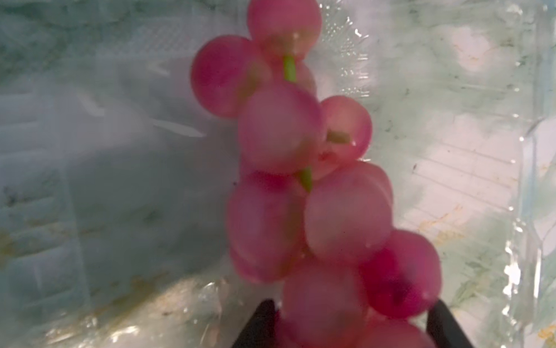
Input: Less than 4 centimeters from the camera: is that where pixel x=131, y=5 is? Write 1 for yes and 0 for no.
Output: 0
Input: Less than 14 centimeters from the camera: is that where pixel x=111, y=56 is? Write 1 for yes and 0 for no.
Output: 1
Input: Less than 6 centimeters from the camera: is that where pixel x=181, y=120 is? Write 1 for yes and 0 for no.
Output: 0
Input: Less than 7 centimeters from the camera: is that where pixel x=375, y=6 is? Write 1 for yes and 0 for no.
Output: 0
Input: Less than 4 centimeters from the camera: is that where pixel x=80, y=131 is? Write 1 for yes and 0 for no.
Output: 0
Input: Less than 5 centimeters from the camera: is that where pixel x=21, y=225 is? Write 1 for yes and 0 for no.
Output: 0
